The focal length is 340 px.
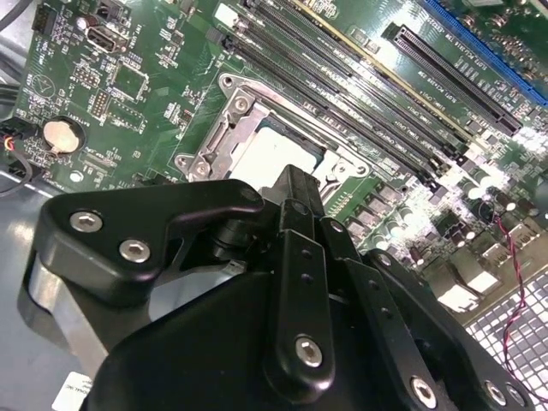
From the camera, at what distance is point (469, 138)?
0.19 meters

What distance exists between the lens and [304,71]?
0.18 m

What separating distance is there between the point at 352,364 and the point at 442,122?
165mm

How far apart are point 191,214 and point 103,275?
0.03 m

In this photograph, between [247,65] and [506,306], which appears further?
[506,306]

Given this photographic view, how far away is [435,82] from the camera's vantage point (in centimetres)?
18.4

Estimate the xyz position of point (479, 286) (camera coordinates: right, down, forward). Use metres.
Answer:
(0.135, 0.055, 0.220)

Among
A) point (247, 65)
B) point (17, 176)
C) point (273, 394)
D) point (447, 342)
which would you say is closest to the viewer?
point (273, 394)

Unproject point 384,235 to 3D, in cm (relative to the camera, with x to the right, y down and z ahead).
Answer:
(7.8, 2.3, 23.6)

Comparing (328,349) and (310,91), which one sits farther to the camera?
(310,91)

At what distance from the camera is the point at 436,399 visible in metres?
0.07

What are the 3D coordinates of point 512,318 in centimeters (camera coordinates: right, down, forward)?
(14.7, 7.1, 20.6)

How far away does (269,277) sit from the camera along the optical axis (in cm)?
8.9

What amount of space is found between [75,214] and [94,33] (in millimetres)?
130

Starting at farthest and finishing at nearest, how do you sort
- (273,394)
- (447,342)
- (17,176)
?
(17,176) → (447,342) → (273,394)

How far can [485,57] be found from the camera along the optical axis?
0.18 m

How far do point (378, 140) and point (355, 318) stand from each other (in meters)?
0.14

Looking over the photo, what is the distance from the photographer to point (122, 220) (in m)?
0.08

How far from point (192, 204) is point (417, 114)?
151 millimetres

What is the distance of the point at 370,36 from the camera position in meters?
0.17

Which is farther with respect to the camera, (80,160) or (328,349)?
(80,160)

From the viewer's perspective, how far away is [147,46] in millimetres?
178
